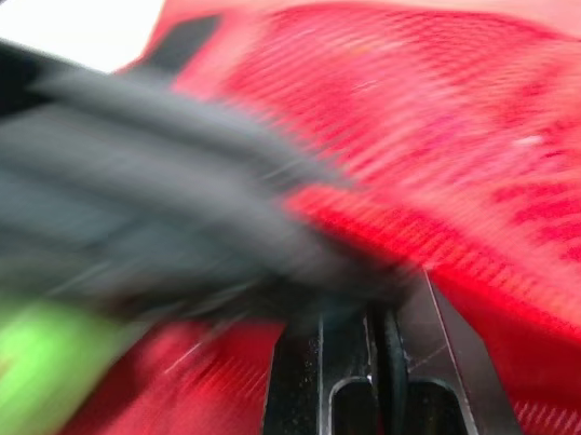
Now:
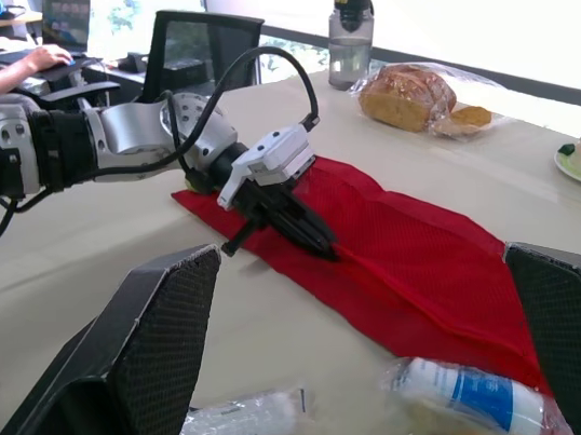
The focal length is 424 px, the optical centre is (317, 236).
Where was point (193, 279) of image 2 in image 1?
on the gripper
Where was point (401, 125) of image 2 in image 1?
out of view
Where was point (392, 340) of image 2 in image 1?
out of view
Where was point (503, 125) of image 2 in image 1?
out of view
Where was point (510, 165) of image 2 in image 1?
out of view
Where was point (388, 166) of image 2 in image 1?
out of view
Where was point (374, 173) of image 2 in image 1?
out of view
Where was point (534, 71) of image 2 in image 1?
out of view
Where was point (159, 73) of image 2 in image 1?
out of view
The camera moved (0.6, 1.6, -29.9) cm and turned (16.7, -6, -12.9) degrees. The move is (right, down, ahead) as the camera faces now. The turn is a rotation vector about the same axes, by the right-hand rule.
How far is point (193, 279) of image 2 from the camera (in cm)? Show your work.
In image 1: it moves with the camera, so can't triangulate
Depth by eye ≈ 8.5 cm
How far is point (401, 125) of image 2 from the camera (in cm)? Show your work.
In image 1: out of view, so can't triangulate
Depth by eye ≈ 64.2 cm
